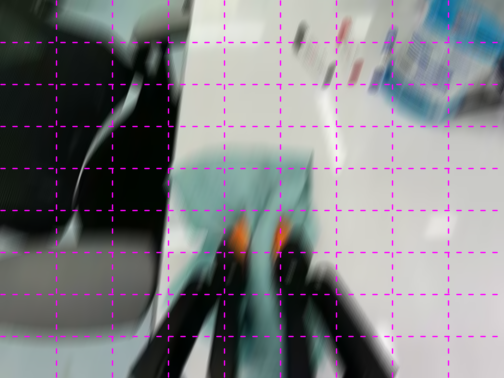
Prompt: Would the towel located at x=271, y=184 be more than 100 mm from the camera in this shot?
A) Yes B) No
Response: A)

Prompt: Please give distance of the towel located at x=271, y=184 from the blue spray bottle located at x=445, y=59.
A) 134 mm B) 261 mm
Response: B)

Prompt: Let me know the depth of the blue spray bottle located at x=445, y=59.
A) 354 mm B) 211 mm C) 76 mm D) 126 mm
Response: B)

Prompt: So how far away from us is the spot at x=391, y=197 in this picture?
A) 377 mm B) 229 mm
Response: B)

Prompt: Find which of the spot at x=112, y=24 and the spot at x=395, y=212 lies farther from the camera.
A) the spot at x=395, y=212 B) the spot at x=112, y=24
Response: B)

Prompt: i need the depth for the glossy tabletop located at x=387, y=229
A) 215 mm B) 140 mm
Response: A)

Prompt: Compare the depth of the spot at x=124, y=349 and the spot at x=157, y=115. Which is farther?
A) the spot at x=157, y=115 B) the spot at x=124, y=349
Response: B)

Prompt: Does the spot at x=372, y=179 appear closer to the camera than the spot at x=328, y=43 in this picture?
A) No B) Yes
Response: B)

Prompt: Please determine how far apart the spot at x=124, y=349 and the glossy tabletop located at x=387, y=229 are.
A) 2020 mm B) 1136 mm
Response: B)

